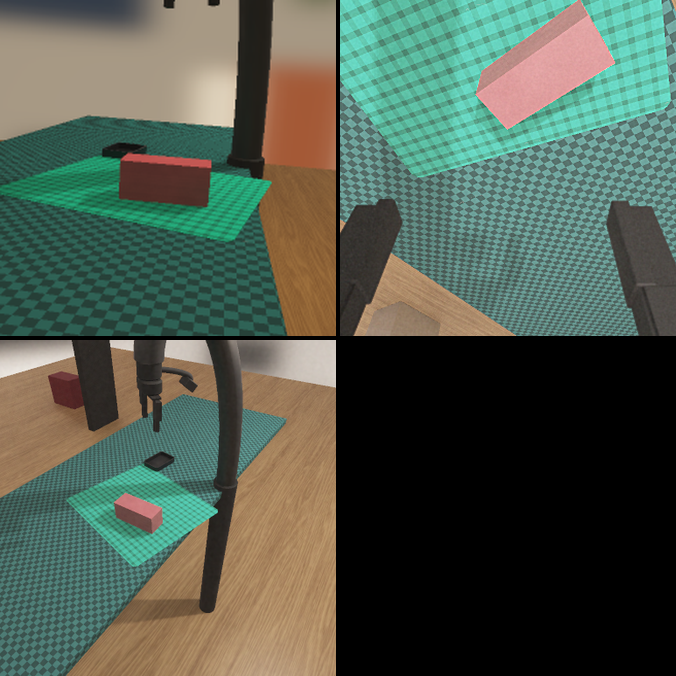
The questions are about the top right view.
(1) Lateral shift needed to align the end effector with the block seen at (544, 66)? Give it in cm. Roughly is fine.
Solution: That's 3 cm right.
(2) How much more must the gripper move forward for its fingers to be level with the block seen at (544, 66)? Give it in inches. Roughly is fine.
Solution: 10 in forward.
